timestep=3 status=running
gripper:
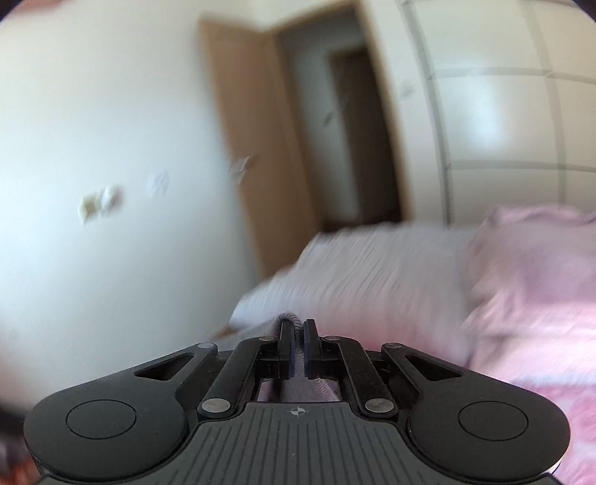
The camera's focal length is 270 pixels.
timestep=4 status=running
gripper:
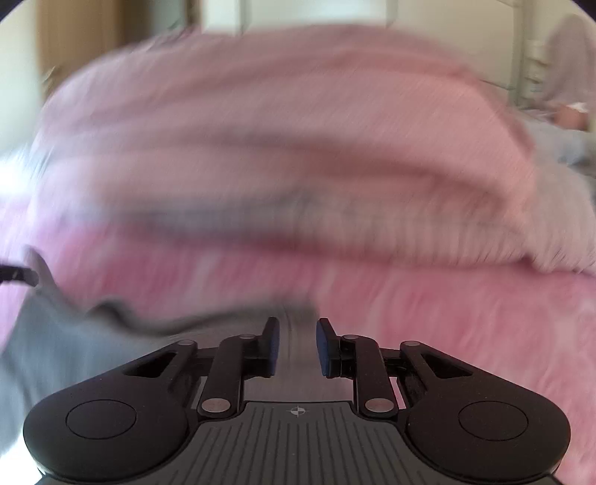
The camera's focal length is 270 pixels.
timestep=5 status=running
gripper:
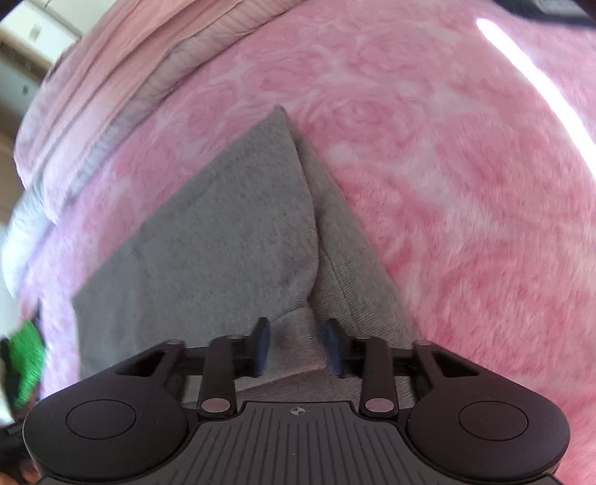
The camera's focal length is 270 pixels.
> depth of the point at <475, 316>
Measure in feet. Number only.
0.4
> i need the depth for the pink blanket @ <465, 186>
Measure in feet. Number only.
0.5
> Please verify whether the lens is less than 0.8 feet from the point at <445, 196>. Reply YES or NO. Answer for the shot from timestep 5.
YES
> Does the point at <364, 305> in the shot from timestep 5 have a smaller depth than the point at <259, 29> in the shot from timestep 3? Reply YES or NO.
YES
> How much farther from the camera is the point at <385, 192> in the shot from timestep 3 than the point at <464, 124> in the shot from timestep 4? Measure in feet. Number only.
9.5
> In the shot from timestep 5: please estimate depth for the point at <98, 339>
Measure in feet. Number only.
0.9
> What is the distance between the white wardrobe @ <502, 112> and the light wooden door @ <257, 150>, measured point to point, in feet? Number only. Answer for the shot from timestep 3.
5.3
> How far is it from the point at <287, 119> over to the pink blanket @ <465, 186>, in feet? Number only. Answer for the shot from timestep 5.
0.5
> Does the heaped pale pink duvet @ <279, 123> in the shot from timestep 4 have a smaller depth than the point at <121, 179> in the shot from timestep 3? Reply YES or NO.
YES
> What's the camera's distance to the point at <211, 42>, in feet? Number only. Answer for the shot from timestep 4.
0.8
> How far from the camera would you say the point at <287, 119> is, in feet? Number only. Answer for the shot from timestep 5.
0.8
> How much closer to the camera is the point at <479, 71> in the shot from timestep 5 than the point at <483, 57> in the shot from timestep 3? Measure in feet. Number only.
3.0
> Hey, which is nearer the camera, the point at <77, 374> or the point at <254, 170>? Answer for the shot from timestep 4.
point at <77, 374>
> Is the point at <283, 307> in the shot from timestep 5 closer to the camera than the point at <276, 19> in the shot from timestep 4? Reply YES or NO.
YES
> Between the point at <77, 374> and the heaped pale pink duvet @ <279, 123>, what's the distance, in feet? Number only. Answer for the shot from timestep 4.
1.0
